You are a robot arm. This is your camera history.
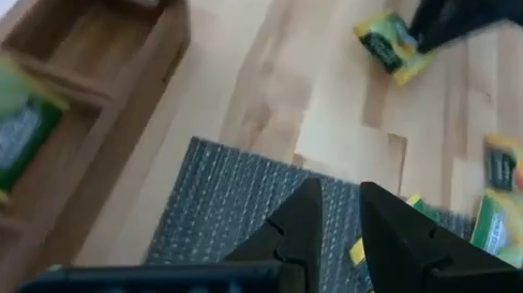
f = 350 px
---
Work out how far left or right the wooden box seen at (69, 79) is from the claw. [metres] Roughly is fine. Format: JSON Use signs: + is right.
{"right_m": -0.16}
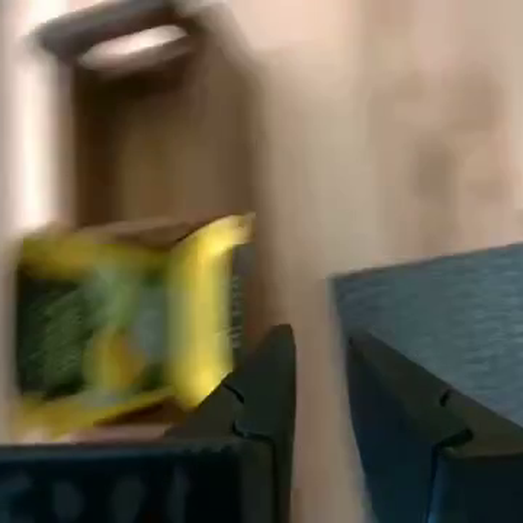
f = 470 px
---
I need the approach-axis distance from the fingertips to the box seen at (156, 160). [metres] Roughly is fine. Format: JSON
{"result_m": 0.15}
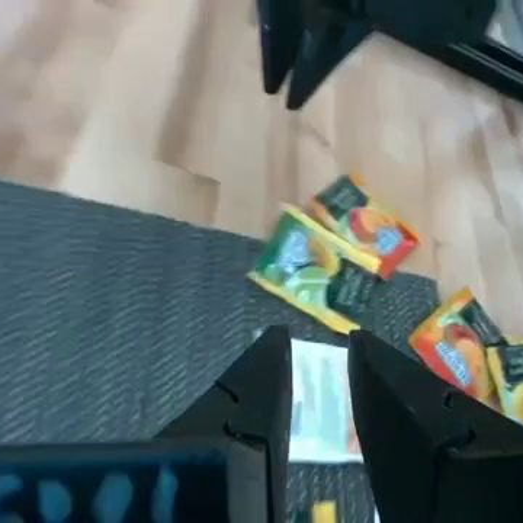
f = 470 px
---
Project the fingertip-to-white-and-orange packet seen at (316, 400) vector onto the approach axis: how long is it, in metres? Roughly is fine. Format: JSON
{"result_m": 0.12}
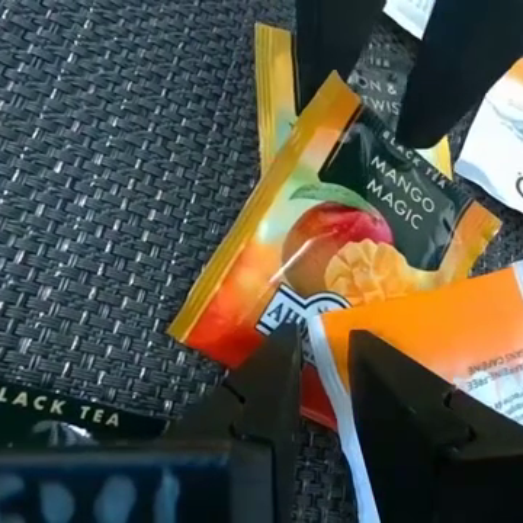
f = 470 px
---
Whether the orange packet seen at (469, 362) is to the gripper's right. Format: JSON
{"result": true}
